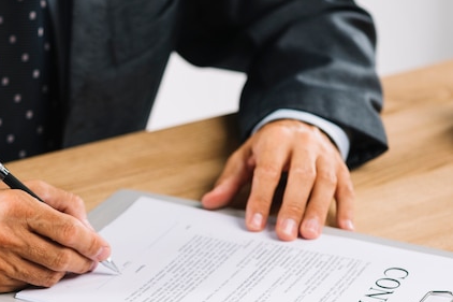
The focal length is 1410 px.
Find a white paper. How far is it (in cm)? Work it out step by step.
Position in the image: (254, 287)
Opposite edges: (19, 293), (451, 287)
Size in pixels = sqrt((451 - 19)^2 + (293 - 287)^2) = 432 px
True size ≈ 27.0 cm
Depth = focal length * true size / size in pixels = 1410 * 27.0 / 432 = 88.1 cm
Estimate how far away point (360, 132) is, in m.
1.094
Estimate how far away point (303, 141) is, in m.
1.059
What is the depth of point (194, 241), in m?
0.954
